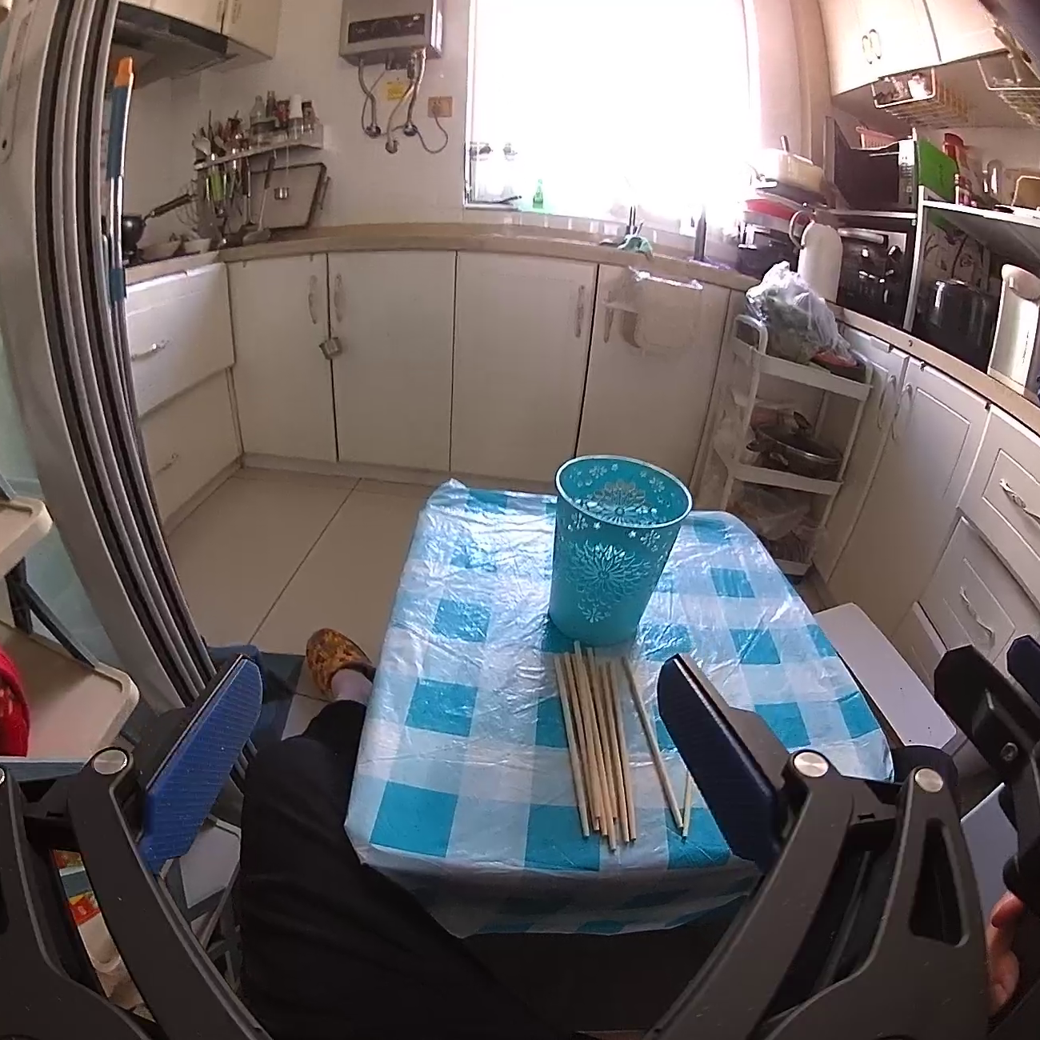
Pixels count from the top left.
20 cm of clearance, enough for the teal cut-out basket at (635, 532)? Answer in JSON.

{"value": true}

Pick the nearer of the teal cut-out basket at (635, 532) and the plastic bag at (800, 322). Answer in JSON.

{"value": "teal cut-out basket"}

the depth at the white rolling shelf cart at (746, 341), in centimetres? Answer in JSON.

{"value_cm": 99.3}

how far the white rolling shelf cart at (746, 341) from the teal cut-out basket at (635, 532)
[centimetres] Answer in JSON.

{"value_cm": 93.5}

